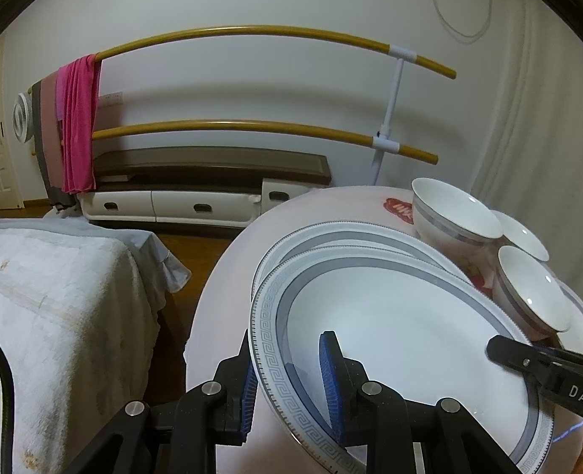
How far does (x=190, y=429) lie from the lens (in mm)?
58

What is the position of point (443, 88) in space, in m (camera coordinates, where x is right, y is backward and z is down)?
(1.046, -1.457, -1.086)

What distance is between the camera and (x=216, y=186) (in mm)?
1624

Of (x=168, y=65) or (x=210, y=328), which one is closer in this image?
(x=210, y=328)

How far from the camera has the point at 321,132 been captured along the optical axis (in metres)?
1.328

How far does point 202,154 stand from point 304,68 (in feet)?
2.924

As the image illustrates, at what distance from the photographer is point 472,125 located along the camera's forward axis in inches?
61.09

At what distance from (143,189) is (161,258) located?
97.6cm

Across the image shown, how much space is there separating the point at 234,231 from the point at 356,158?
98.5cm

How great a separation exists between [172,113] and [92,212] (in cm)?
98.1

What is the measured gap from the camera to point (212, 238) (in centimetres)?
175.6

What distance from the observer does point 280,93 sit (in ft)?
5.318

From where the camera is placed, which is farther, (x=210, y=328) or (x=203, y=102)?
(x=203, y=102)

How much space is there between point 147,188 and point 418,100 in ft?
6.374

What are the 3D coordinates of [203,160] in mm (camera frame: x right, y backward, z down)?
(-555, -1610, -499)

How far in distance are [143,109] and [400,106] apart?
185.9 cm

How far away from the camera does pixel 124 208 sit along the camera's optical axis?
5.497 feet

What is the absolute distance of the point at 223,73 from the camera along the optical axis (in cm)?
153.5

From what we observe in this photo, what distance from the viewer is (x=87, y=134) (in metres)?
1.307

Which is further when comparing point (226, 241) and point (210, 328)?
point (226, 241)

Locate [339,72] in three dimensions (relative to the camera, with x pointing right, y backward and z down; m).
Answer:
(0.306, -1.507, -1.089)
